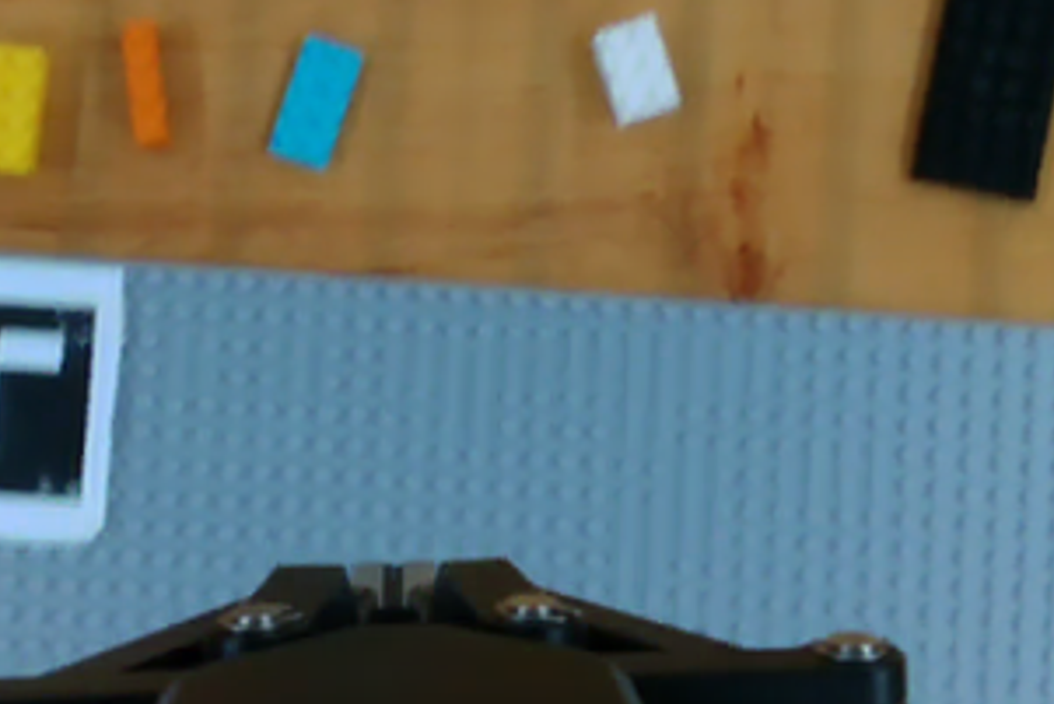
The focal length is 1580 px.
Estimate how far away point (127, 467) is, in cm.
41.4
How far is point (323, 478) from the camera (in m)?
0.414
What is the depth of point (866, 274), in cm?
41.8
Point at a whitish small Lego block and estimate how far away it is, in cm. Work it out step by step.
Position in the image: (628, 43)
Edges: (621, 22), (650, 115)
Apparent size = sqrt((650 - 621)^2 + (115 - 22)^2) = 97 px
Physical size ≈ 2.6 cm
Depth = focal length * physical size / apparent size = 1580 * 2.6 / 97 = 42.4 cm
